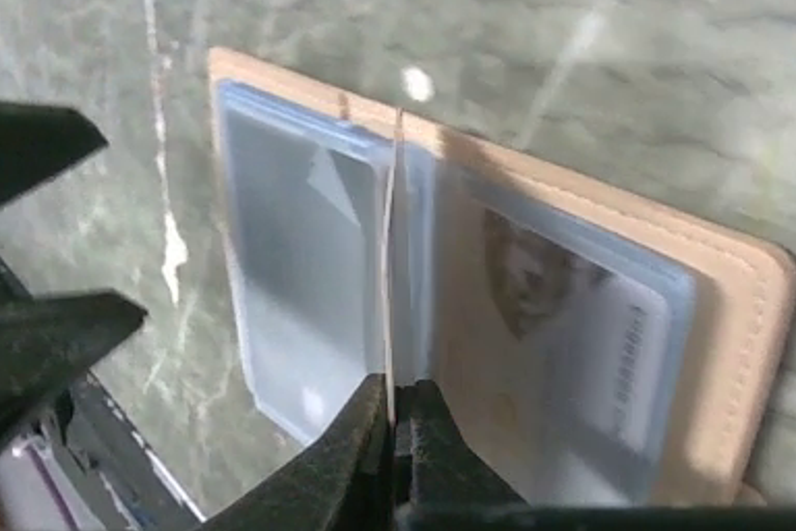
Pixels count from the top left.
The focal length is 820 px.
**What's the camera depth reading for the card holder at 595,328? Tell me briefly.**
Roughly 14.0 cm from the viewpoint.

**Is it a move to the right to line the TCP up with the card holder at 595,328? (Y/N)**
Y.

